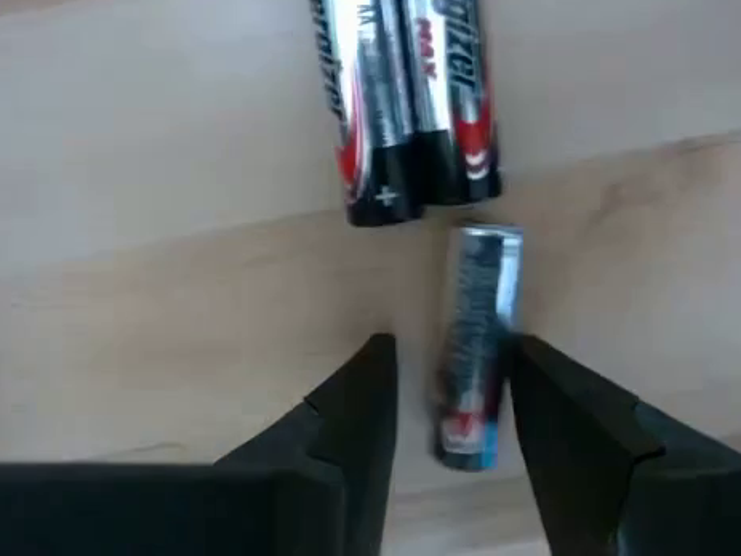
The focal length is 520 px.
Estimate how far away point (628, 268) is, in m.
0.099
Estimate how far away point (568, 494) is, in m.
0.077
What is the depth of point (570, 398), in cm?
7.6
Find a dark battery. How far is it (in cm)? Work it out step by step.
Position in the image: (453, 116)
Endpoints: (411, 93), (488, 86)
Apparent size = sqrt((488 - 411)^2 + (93 - 86)^2) = 77 px
Physical size ≈ 1.2 cm
Distance from the camera = focal length * physical size / apparent size = 520 * 1.2 / 77 = 8.1 cm
